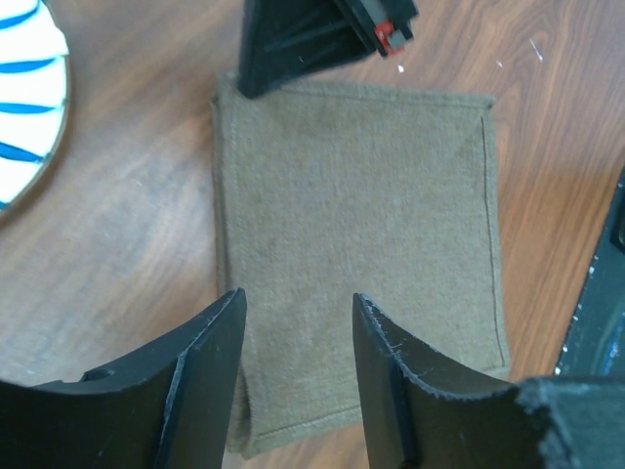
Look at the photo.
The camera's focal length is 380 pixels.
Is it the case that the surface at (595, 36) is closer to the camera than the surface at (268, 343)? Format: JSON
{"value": false}
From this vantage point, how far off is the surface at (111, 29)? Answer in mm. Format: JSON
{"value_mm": 227}
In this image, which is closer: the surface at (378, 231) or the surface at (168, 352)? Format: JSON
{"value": "surface at (168, 352)"}
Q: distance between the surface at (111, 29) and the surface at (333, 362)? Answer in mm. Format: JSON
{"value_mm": 253}
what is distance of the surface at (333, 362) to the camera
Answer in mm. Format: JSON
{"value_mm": 263}
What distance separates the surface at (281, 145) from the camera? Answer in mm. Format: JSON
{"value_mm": 263}
